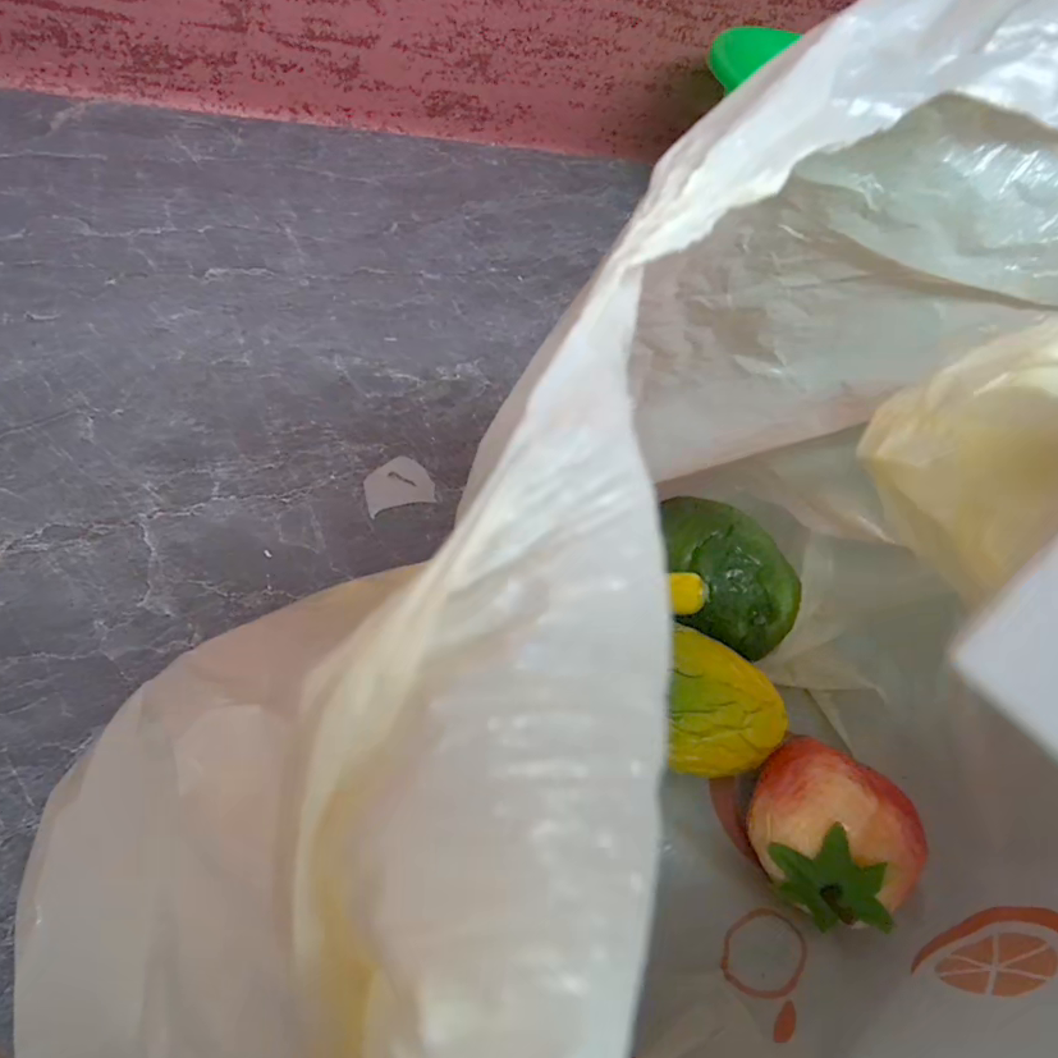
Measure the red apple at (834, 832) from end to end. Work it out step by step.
Physical size ≈ 5.2 cm
Edges: (788, 903), (874, 773)
Size in the image = √((874 − 788)² + (903 − 773)²) = 156 px
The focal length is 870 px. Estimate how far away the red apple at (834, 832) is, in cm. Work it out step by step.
Depth = focal length × physical size ÷ size in the image = 870 × 5.2 ÷ 156 = 29.0 cm
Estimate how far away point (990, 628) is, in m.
0.091
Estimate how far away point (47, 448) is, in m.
0.365
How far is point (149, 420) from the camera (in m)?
0.388
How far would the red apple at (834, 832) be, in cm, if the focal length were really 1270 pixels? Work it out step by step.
Depth = focal length × physical size ÷ size in the image = 1270 × 5.2 ÷ 156 = 42.3 cm
